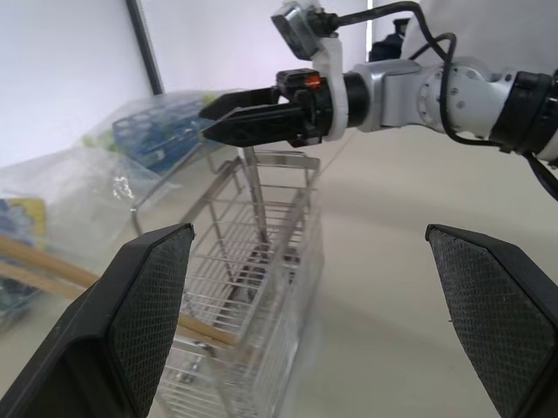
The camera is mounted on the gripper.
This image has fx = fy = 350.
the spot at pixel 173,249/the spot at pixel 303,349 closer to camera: The spot at pixel 173,249
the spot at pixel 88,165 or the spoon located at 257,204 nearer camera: The spoon located at 257,204
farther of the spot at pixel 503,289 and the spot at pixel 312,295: The spot at pixel 312,295
